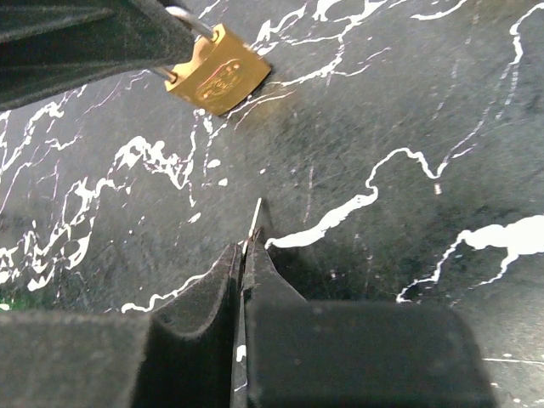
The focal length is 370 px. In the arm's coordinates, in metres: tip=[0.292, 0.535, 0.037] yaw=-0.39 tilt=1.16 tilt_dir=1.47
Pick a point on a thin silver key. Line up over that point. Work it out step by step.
Thin silver key: pixel (254, 219)
Spot straight below the gripper: (263, 253)
Offset right in the image: about -0.004 m
Offset up in the image: about 0.015 m
Image right, in the arm's axes = (cos(yaw), sin(yaw)) = (cos(-0.39), sin(-0.39)) = (0.925, -0.380)
Image up, in the arm's axes = (-sin(yaw), cos(yaw)) = (0.380, 0.925)
Move = offset right * image right + offset up * image up = -0.004 * (0.925, -0.380) + 0.015 * (0.380, 0.925) = (0.002, 0.015) m
Target = tip + move = (0.292, 0.535) + (0.002, 0.015) = (0.294, 0.550) m
Length of the move = sqrt(0.002^2 + 0.015^2) = 0.015 m
Already lined up (within 0.02 m)? 0.015 < 0.02, so yes
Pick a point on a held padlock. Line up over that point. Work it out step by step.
Held padlock: pixel (219, 70)
Spot straight below the gripper: (263, 253)
Offset right in the image: about -0.004 m
Offset up in the image: about 0.075 m
Image right, in the arm's axes = (cos(yaw), sin(yaw)) = (cos(-0.39), sin(-0.39)) = (0.925, -0.380)
Image up, in the arm's axes = (-sin(yaw), cos(yaw)) = (0.380, 0.925)
Move = offset right * image right + offset up * image up = -0.004 * (0.925, -0.380) + 0.075 * (0.380, 0.925) = (0.025, 0.071) m
Target = tip + move = (0.292, 0.535) + (0.025, 0.071) = (0.317, 0.606) m
Length of the move = sqrt(0.025^2 + 0.071^2) = 0.075 m
Already lined up (within 0.02 m)? 0.075 >= 0.02, so no
